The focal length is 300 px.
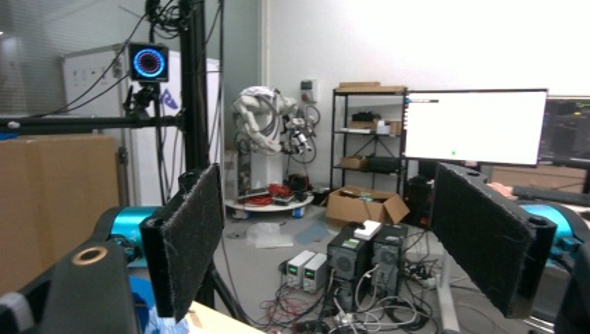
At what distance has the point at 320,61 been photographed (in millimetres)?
3390

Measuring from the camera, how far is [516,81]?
2.453 metres

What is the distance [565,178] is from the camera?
73.95 inches

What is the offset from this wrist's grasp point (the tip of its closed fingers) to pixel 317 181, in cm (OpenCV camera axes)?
(25.6, 17.5, 343.9)

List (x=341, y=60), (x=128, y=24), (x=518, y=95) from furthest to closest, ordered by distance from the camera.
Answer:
(x=341, y=60) → (x=128, y=24) → (x=518, y=95)

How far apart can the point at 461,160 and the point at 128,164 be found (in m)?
1.833

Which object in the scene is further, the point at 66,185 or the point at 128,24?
the point at 128,24

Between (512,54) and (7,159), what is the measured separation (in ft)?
11.085

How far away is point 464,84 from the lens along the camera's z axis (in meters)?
2.660

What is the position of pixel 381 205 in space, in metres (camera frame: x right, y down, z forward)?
(0.704, 0.318, 2.458)

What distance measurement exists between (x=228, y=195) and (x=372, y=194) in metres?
1.378

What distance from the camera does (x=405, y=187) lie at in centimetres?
283.2

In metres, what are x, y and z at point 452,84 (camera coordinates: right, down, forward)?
(1.418, -0.738, 2.709)

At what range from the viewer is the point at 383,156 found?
3.207 m

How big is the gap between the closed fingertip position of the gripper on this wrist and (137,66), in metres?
1.124

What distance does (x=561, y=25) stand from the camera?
2281 mm

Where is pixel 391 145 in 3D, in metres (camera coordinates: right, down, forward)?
(0.998, -0.215, 3.133)

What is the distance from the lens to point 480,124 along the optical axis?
1463mm

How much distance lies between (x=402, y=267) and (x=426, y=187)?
114.5 centimetres

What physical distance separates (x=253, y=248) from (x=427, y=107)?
1564mm

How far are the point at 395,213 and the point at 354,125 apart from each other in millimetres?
1024

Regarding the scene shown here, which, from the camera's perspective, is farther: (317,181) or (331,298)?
(317,181)

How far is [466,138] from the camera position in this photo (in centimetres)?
149.9

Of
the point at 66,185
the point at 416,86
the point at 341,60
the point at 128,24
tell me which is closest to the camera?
the point at 66,185

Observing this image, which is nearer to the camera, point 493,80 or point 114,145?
point 114,145

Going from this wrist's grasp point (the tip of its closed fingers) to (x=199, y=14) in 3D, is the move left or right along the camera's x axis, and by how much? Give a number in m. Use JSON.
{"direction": "left", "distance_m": 0.402}

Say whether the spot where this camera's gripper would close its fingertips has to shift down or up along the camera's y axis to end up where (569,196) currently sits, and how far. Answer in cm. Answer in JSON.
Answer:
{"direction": "down", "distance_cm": 13.5}
